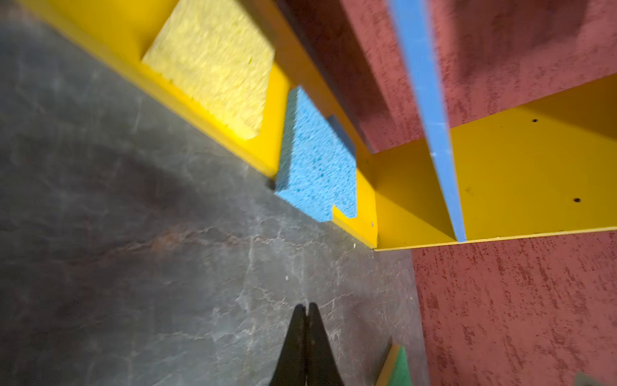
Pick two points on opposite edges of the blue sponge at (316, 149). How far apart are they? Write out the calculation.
Real span ≈ 12.4 cm
Edges: (316, 108), (316, 220)
Span in pixels = 220 − 108 = 112 px
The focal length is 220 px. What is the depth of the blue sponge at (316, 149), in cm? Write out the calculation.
Distance = focal length × real span / span in pixels = 220 × 12.4 / 112 = 24.4 cm
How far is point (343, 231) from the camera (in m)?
0.316
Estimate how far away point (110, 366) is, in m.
0.095
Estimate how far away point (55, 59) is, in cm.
10.0
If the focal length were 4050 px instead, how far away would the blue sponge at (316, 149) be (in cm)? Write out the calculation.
Distance = focal length × real span / span in pixels = 4050 × 12.4 / 112 = 448.4 cm
